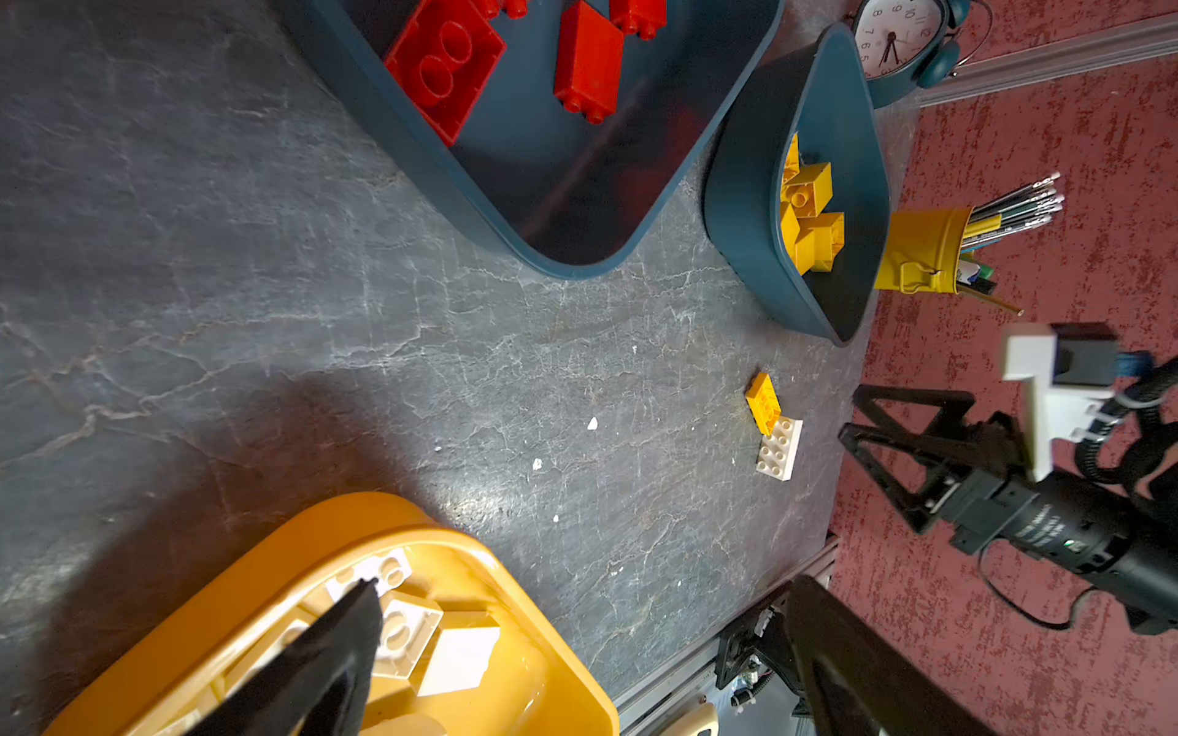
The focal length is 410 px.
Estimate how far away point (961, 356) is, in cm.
64.6
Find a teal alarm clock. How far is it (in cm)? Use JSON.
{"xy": [910, 52], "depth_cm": 39.0}
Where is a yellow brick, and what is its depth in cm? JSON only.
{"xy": [762, 400], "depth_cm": 42.3}
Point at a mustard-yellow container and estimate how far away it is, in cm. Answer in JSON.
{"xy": [922, 251], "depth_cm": 46.9}
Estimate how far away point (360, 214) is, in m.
0.171
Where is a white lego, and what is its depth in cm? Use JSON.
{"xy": [779, 443], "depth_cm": 45.2}
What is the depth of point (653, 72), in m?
0.252
